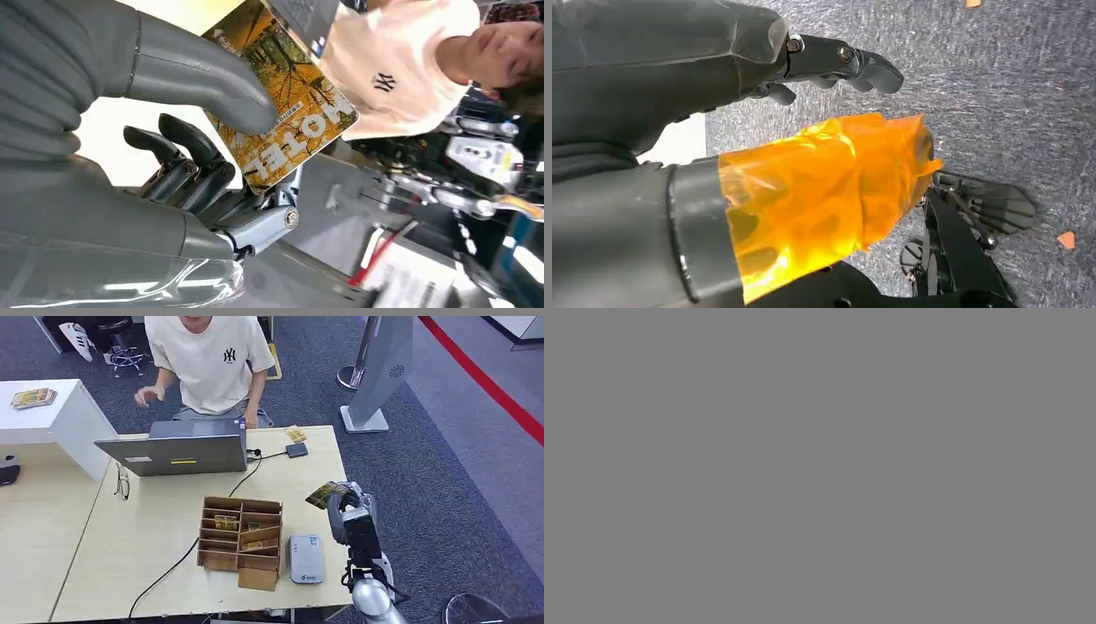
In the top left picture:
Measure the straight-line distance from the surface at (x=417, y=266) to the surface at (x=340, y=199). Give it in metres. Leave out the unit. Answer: 1.51
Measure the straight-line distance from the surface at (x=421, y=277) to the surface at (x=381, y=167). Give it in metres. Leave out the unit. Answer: 2.81
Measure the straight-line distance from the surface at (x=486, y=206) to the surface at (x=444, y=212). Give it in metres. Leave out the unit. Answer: 3.10
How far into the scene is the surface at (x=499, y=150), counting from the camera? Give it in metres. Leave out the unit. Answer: 1.64
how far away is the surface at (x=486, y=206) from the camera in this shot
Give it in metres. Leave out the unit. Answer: 1.59
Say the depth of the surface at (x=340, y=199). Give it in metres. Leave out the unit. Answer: 4.07
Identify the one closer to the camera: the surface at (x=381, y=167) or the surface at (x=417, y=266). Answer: surface at (x=381, y=167)
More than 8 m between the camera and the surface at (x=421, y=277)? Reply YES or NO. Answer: NO
